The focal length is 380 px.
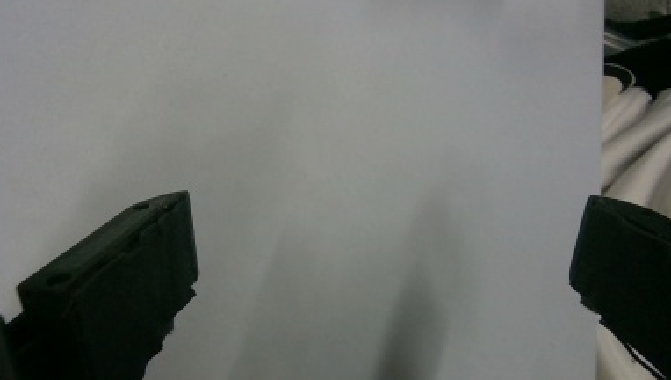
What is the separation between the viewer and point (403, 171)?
0.16m

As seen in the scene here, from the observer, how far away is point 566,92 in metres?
0.18

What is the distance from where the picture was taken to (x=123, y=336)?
0.07 meters

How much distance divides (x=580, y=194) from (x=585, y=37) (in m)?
0.09

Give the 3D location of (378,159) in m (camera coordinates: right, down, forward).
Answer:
(0.018, -0.013, 0.156)

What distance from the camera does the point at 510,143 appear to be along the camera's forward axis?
16.8 centimetres

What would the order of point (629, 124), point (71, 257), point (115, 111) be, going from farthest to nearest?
1. point (629, 124)
2. point (115, 111)
3. point (71, 257)

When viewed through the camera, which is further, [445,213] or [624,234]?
[445,213]

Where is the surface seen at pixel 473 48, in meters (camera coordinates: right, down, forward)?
(0.068, -0.070, 0.186)

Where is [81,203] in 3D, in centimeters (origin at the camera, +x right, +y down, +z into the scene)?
(-8.8, 0.5, 13.5)

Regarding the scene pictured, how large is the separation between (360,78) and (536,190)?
9.1cm

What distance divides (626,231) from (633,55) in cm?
32.2

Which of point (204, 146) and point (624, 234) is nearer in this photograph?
point (624, 234)

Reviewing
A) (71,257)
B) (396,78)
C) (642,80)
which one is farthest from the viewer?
(642,80)

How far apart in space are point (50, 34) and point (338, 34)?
0.391 feet

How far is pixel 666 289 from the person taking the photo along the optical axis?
0.07m

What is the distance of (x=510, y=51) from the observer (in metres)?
0.19

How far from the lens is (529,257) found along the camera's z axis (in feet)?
0.49

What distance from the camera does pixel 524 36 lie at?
0.19m

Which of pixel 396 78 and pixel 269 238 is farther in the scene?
pixel 396 78

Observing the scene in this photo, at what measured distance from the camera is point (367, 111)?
16.4cm

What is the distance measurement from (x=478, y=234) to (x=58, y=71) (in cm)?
17.8

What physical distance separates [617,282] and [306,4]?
0.550ft
